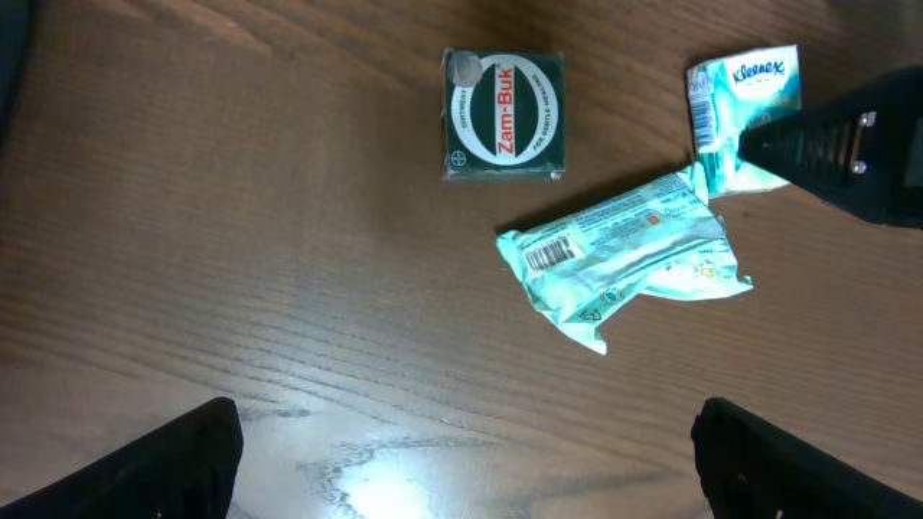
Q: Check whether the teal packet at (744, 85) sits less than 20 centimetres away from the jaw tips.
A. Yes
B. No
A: B
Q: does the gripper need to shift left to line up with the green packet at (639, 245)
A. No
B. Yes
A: A
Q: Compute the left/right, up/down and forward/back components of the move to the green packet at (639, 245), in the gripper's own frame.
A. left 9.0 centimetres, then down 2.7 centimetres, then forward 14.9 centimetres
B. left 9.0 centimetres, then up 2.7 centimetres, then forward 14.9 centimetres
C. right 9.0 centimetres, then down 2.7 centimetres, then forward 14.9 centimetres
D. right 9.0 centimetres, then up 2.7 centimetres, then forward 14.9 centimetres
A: C
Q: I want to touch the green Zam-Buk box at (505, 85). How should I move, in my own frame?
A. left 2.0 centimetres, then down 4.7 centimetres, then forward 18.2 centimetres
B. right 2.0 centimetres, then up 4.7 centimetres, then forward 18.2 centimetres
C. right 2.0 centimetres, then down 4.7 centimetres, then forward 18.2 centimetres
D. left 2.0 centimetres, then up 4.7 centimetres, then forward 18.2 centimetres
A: B
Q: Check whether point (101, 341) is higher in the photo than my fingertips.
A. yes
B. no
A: A
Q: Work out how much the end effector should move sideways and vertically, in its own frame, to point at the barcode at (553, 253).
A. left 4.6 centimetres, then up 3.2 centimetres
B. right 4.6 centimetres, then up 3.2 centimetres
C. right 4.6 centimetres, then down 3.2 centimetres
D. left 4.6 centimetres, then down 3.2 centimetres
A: C
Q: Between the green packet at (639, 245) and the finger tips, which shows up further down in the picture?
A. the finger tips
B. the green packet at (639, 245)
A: A
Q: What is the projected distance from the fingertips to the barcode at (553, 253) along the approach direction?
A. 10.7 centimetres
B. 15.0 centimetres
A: B
